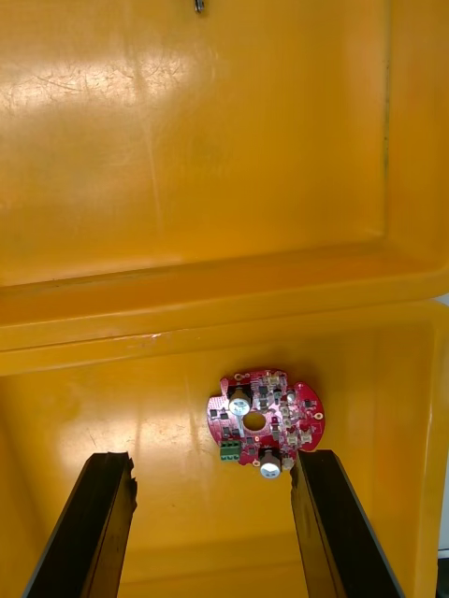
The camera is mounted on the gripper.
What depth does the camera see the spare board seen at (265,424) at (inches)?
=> 11.4 in
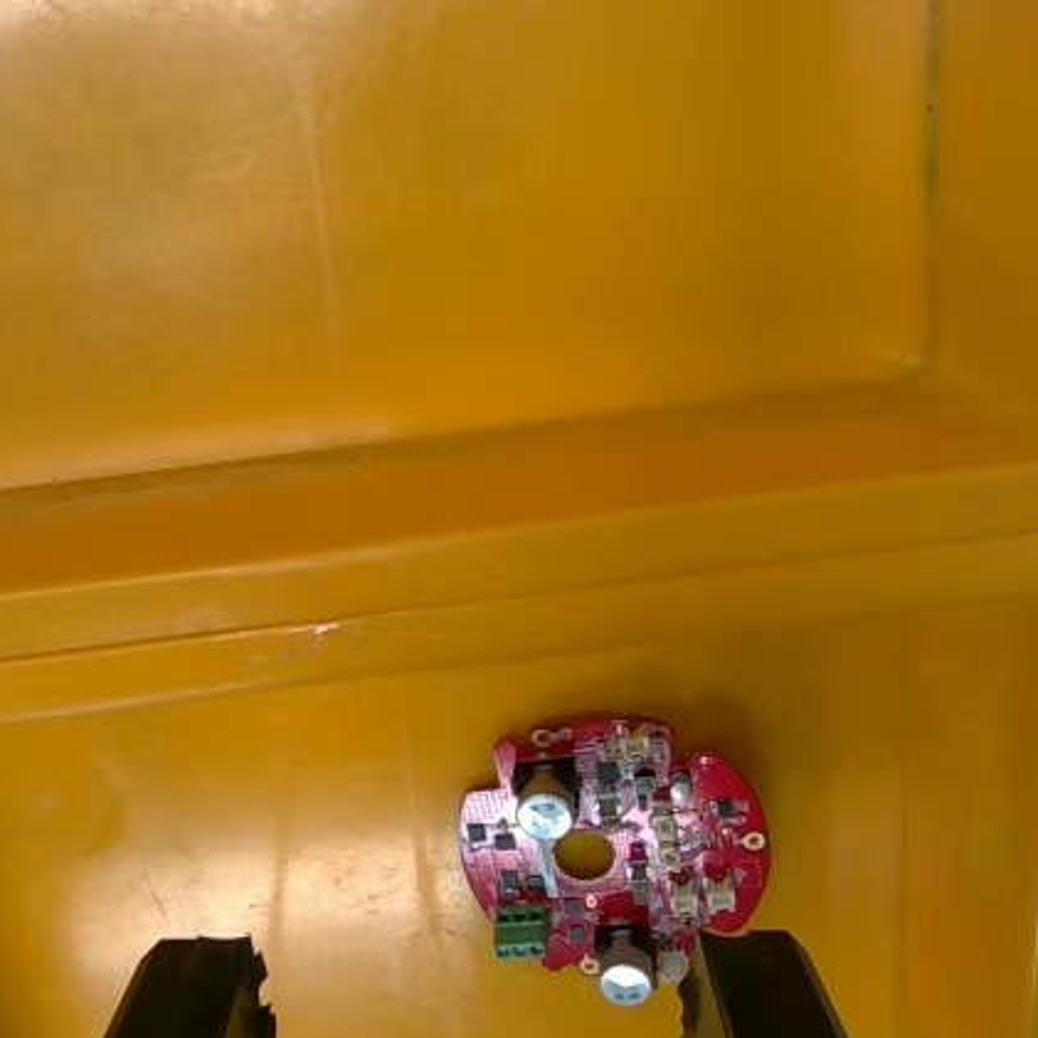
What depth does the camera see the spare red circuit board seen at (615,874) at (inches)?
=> 11.4 in
